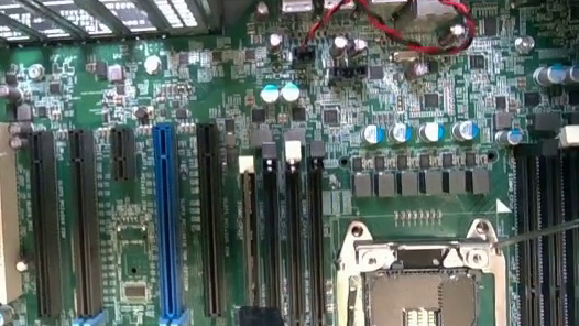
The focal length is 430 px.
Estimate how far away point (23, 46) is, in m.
0.21
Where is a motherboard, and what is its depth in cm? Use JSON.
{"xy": [140, 97], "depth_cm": 21.0}
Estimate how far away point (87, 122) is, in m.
0.21
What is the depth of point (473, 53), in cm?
19.7
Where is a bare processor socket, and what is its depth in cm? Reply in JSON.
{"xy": [419, 312], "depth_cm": 20.0}
